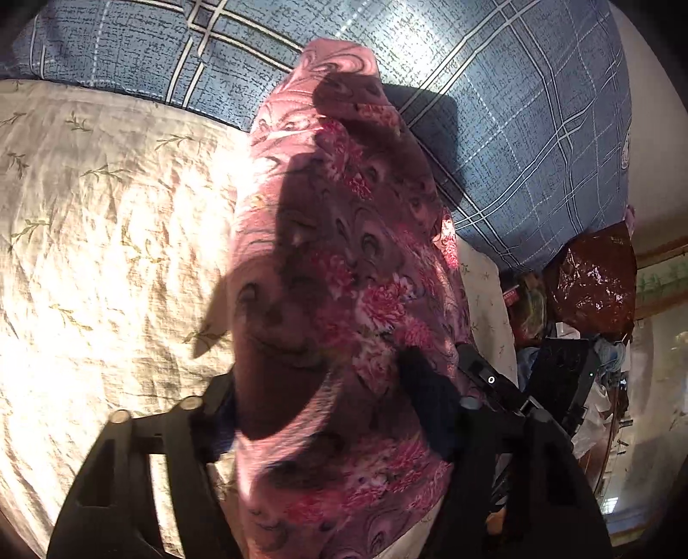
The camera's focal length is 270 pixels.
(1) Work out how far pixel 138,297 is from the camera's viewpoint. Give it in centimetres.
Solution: About 13.1 cm.
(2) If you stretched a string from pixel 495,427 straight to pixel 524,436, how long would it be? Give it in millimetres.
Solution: About 15 mm.
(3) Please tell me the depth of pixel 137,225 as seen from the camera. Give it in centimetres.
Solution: About 13.7 cm.
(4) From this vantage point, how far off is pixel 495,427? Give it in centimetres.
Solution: About 7.1 cm.
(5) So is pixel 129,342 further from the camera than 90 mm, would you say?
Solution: Yes.
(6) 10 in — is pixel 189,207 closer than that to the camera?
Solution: Yes.
